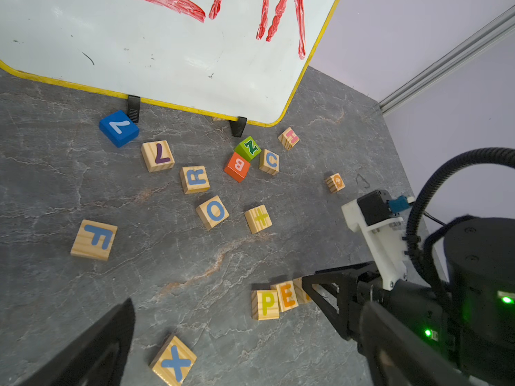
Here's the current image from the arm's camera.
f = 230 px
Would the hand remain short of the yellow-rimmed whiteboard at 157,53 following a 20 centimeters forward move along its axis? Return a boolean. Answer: True
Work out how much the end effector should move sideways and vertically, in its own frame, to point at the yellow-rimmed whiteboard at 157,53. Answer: To center the yellow-rimmed whiteboard at 157,53 on the tool axis, the gripper moves 0.095 meters to the left and 0.095 meters up.
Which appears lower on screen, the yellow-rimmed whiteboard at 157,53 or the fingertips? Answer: In the picture, the fingertips appear lower than the yellow-rimmed whiteboard at 157,53.
